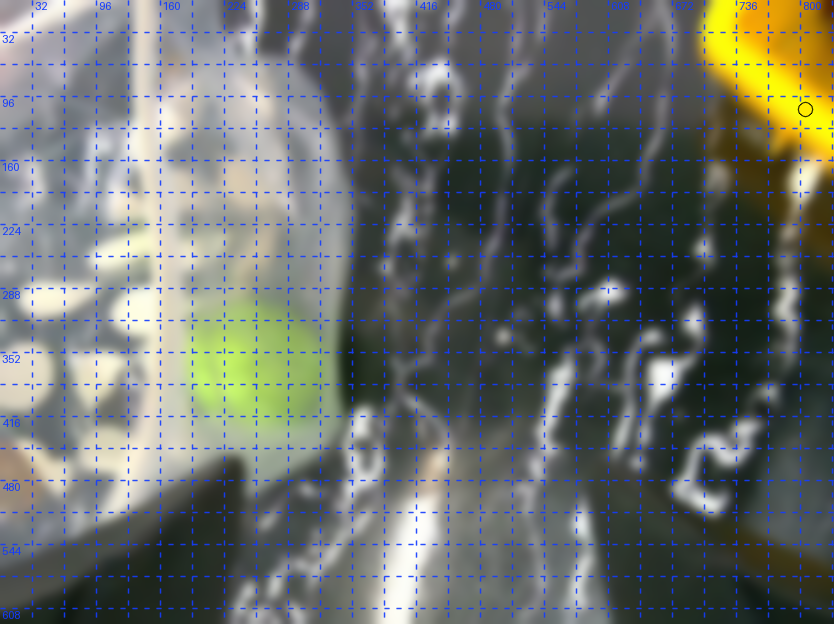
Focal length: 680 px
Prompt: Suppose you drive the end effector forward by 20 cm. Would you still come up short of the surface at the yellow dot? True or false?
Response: False.

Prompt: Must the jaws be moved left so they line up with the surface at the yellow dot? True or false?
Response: False.

